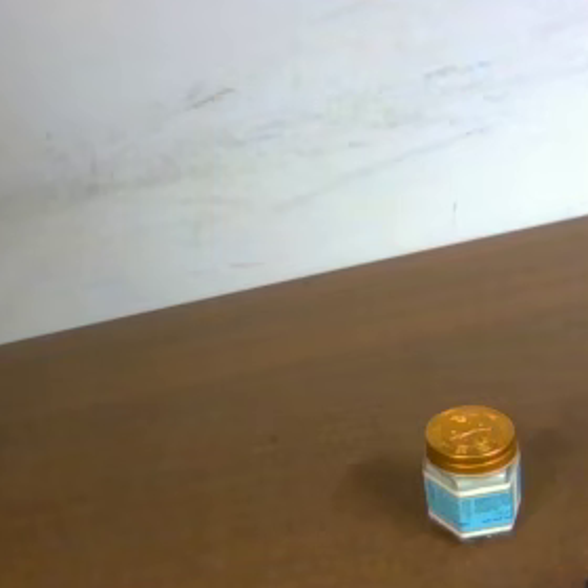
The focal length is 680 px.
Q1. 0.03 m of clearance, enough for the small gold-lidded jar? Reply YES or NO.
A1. NO

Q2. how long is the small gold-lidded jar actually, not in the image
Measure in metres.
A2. about 0.060 m

